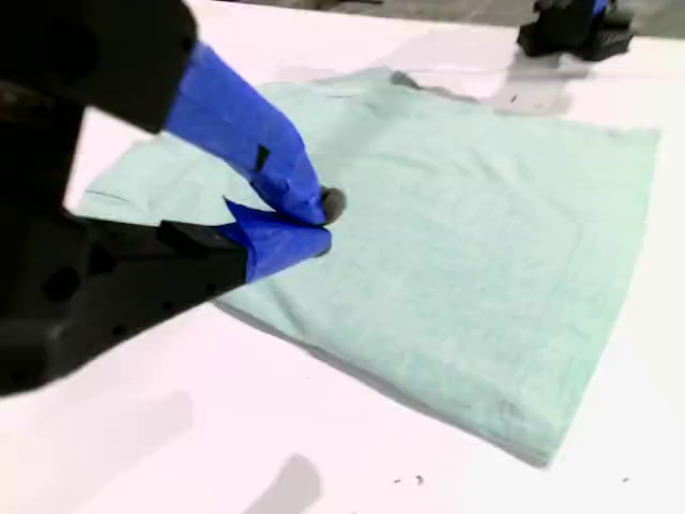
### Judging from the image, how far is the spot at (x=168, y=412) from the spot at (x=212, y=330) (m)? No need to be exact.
0.03

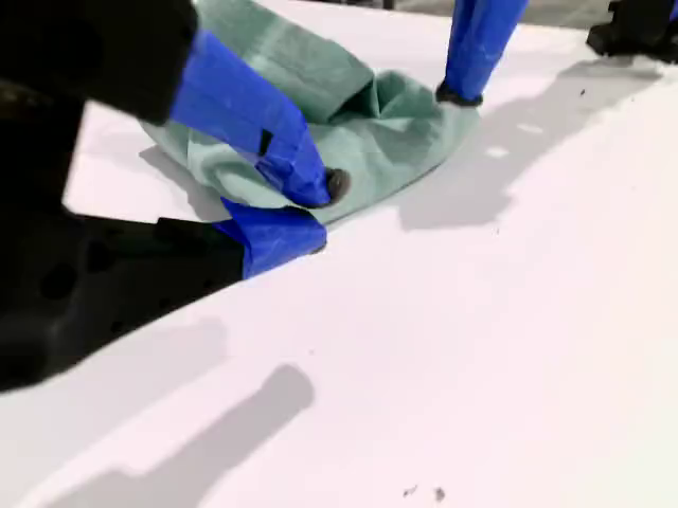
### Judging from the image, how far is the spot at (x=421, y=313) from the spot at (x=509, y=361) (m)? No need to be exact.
0.03

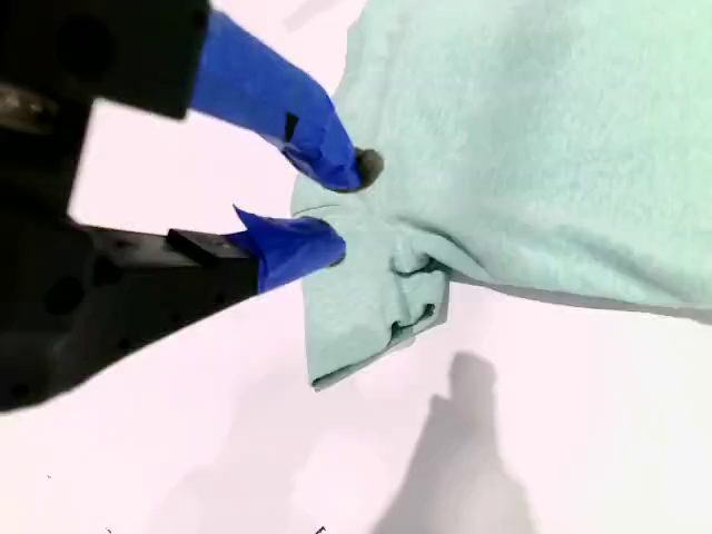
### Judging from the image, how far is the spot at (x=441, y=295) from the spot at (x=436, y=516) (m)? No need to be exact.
0.06

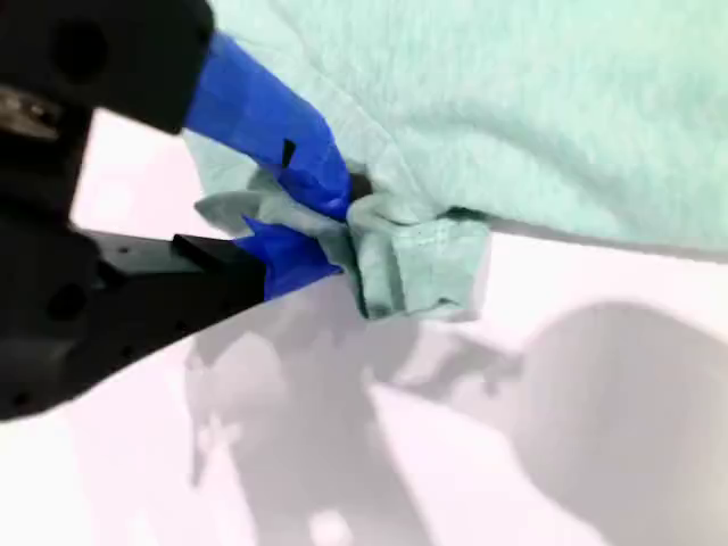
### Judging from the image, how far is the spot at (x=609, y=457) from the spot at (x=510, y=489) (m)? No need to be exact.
0.02

